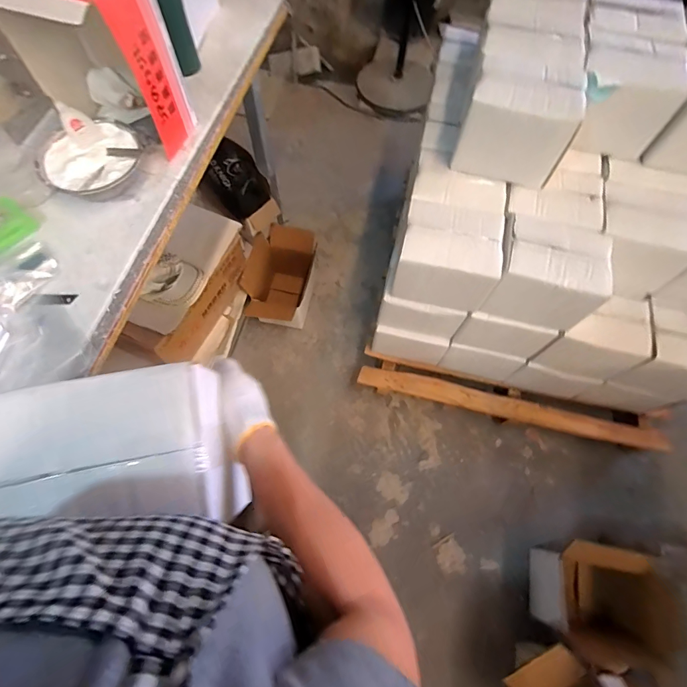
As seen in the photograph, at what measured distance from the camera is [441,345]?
1.15 meters

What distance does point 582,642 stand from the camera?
37.44 inches

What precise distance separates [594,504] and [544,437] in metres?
0.24

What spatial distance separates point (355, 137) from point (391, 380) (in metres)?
1.29

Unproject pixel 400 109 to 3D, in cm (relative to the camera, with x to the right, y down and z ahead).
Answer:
(29.4, -120.0, 198.1)

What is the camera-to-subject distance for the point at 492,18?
90.7 centimetres

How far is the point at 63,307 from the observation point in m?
0.58

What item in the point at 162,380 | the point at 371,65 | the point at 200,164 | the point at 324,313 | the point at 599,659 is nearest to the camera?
the point at 162,380

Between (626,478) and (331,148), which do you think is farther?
(331,148)

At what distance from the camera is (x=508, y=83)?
0.81 m

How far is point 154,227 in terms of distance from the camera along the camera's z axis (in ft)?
2.13

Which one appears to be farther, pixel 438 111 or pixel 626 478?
pixel 626 478

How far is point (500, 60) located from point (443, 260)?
1.491 feet

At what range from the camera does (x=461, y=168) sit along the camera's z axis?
0.94 meters

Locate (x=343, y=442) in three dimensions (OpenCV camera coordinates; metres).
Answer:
(0.001, 0.336, 1.312)

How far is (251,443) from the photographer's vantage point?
15.31 inches

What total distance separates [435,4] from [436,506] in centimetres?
244.6

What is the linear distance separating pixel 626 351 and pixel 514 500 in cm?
56.1

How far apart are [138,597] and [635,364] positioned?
1181 millimetres

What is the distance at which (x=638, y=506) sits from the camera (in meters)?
1.23

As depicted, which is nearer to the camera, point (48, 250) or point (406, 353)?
point (48, 250)

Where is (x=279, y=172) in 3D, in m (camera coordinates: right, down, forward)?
(-0.298, -0.795, 1.802)

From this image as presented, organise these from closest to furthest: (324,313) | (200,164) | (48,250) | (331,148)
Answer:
(48,250), (200,164), (324,313), (331,148)
